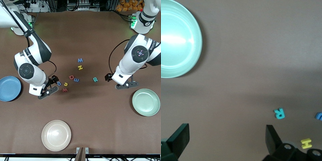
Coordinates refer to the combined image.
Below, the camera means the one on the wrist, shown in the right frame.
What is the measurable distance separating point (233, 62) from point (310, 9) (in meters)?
0.26

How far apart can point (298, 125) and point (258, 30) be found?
33.1 cm

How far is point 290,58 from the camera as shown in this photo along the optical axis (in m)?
0.39

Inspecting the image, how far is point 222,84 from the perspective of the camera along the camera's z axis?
38.7cm

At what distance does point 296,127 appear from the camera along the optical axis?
0.44m

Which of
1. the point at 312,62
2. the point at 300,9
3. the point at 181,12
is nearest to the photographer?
the point at 181,12

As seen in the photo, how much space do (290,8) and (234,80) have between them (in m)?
0.25

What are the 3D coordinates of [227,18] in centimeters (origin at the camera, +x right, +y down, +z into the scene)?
(-3.7, -16.8, 35.2)

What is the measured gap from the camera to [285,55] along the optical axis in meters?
0.39

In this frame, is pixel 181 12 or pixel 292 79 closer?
pixel 181 12

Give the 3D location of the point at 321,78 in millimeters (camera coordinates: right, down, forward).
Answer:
(246, -6, 411)

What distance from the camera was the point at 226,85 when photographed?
388 millimetres

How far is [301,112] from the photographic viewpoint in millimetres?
429

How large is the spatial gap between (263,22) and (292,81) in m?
0.19

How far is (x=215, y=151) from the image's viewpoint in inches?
16.97

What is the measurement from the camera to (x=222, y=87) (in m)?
0.39

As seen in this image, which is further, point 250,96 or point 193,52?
point 250,96

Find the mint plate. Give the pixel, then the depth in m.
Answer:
(162, 37), 0.341 m
